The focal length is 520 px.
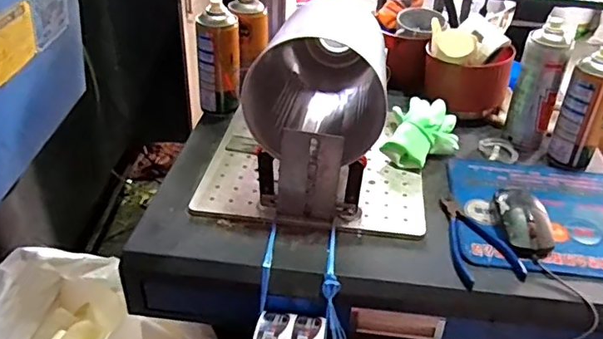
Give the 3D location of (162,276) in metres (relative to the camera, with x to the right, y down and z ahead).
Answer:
(-0.160, 0.123, 0.632)

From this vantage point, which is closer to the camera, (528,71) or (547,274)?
(547,274)

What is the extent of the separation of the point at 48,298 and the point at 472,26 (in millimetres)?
873

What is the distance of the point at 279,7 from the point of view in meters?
0.876

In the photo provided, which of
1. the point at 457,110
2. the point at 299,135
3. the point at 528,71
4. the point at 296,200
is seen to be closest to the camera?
the point at 299,135

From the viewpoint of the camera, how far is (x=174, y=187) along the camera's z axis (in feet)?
2.283

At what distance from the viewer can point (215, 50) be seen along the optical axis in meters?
0.784

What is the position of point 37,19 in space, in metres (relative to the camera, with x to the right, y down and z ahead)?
(-0.331, -0.190, 0.666)

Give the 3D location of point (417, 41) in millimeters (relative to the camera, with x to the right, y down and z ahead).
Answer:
(204, -223, 887)

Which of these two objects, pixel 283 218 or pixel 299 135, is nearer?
pixel 299 135

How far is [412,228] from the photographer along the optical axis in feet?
2.127

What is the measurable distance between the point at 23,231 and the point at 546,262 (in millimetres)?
1017

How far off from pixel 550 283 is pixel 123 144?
1606 mm

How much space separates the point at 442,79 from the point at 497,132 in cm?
12.7

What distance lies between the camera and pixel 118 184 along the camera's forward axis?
6.086 feet

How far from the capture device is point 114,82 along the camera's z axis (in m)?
1.734

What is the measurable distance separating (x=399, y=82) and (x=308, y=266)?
0.437 m

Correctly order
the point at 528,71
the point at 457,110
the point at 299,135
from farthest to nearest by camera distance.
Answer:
1. the point at 457,110
2. the point at 528,71
3. the point at 299,135

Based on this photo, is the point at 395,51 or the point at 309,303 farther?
the point at 395,51

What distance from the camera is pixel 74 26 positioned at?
782mm

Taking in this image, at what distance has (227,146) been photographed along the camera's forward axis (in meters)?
0.781

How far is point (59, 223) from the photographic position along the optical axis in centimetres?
132.5

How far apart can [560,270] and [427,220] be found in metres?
0.163
